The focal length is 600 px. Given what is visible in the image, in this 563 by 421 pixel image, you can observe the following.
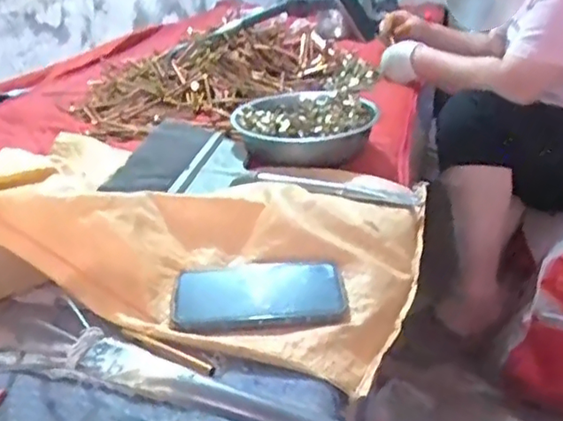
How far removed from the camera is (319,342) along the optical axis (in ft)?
1.689

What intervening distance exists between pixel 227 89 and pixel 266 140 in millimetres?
331

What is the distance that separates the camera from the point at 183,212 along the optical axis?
25.58 inches

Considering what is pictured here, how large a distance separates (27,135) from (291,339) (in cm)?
69.5

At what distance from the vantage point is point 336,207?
0.681 meters

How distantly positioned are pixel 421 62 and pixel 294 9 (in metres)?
0.968

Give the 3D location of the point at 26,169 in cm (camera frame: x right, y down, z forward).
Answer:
(-27.4, -4.4, 64.0)

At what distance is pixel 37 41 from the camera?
1333 millimetres

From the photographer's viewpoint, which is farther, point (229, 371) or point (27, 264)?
point (27, 264)

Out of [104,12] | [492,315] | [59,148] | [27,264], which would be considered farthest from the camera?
[104,12]

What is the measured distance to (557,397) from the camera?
1.060m

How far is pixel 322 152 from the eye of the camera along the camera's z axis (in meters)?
0.823

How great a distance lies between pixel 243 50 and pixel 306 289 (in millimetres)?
740

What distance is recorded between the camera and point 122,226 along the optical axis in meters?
0.589

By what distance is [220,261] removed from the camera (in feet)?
2.047

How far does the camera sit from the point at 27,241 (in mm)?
569

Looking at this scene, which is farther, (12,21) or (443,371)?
(12,21)

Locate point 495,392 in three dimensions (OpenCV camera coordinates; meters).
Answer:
(0.397, 0.338, 1.109)

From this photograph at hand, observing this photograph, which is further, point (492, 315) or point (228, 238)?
point (492, 315)

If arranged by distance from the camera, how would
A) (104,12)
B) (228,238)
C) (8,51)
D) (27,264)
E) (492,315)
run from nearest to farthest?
(27,264) < (228,238) < (492,315) < (8,51) < (104,12)

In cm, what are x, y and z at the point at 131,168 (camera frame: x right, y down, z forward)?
(-19.1, -5.4, 76.2)

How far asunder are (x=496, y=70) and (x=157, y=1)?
104.3 centimetres

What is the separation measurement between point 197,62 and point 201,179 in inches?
17.25
